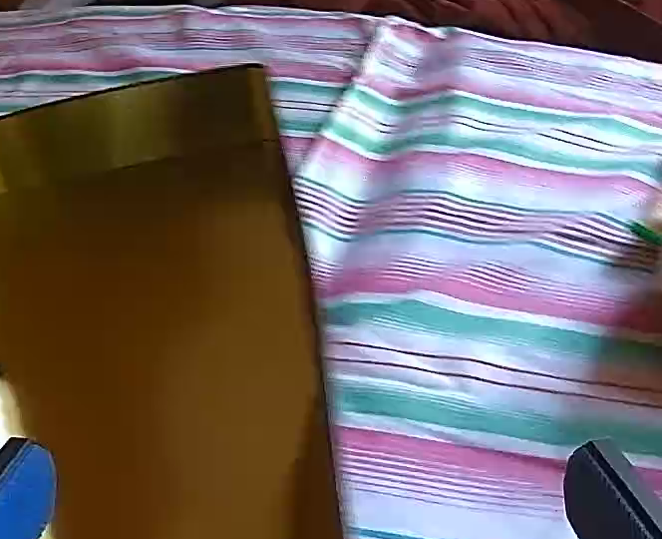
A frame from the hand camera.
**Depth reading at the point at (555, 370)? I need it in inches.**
Roughly 9.1 in from the viewpoint.

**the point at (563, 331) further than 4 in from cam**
yes

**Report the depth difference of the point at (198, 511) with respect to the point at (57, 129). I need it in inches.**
Around -5.0 in, I think.

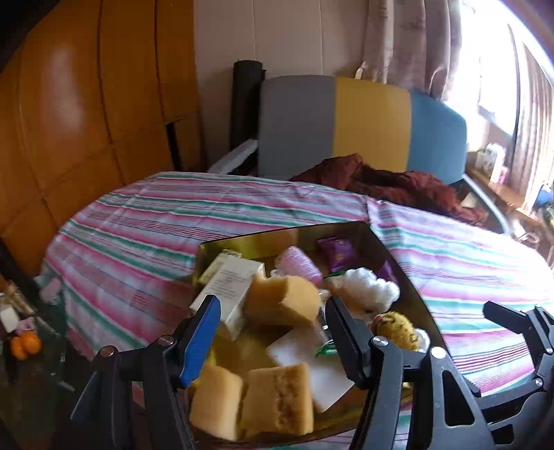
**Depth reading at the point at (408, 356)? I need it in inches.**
Roughly 2.7 in from the viewpoint.

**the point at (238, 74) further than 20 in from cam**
yes

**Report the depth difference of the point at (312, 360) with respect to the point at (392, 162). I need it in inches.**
Around -25.5 in, I think.

